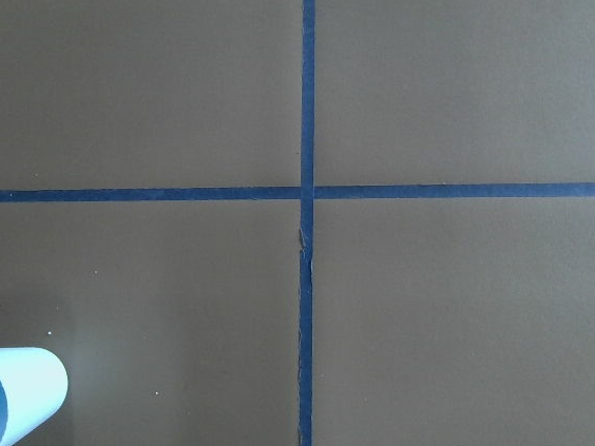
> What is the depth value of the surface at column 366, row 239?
Roughly 37.5 centimetres.
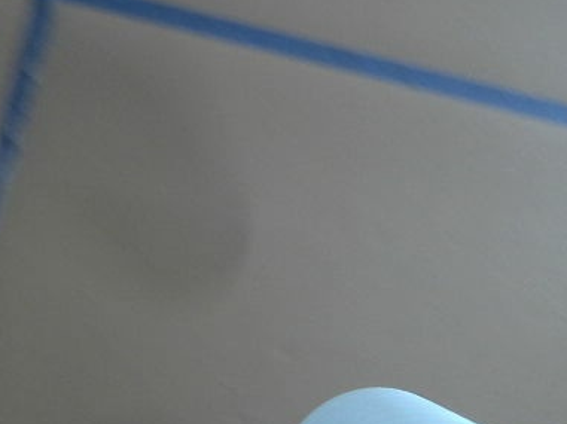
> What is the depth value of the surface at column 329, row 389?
Roughly 31.7 centimetres.
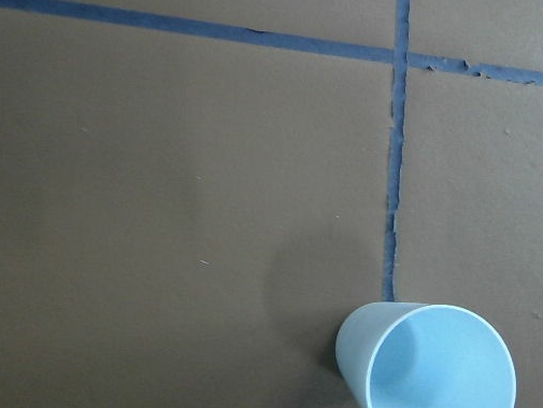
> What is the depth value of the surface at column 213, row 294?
Roughly 31.1 centimetres.
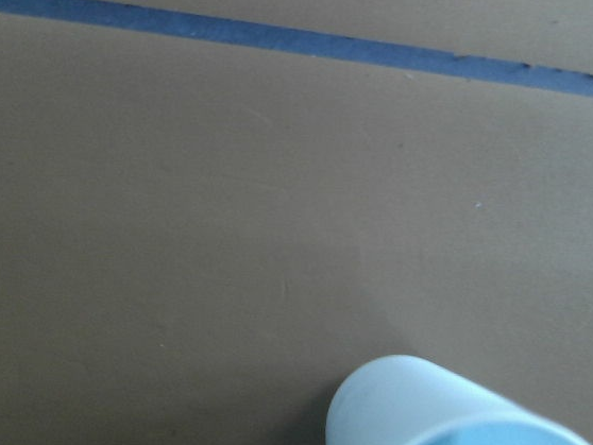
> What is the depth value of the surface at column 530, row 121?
Roughly 21.4 centimetres.
